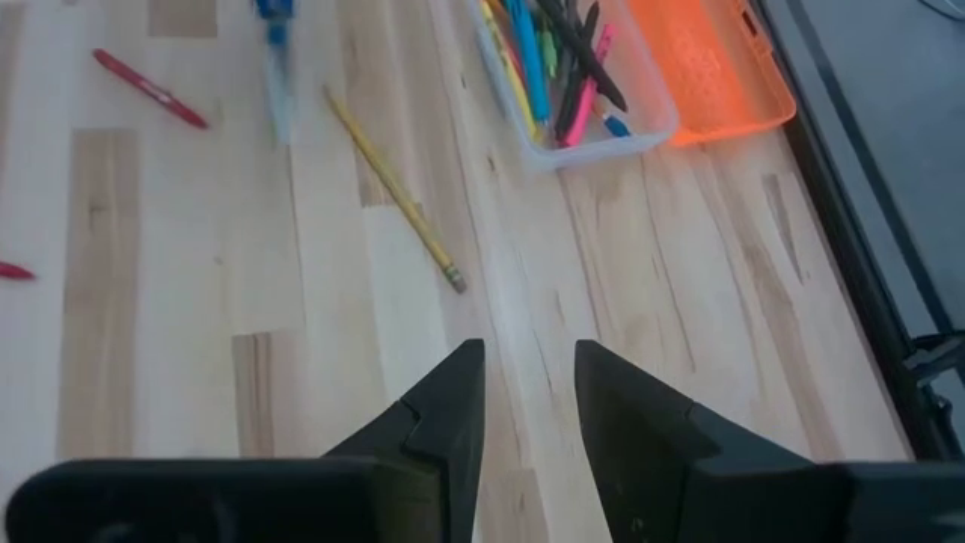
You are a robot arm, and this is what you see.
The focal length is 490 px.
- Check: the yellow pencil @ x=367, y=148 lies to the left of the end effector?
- yes
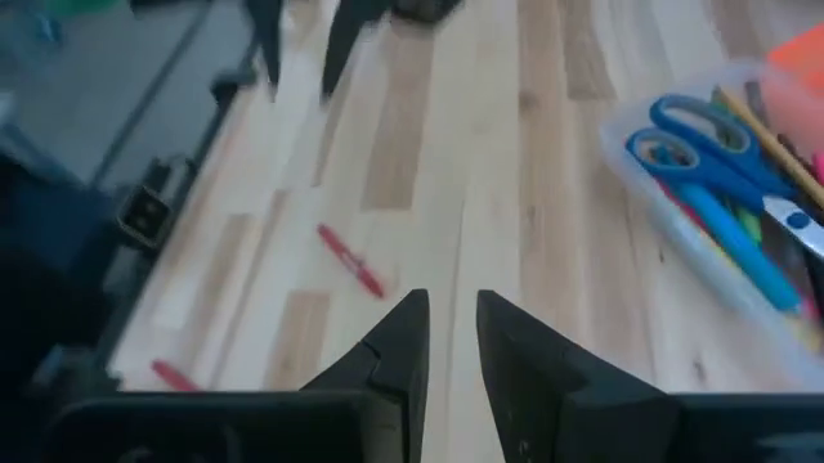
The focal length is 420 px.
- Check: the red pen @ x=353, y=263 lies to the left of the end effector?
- yes
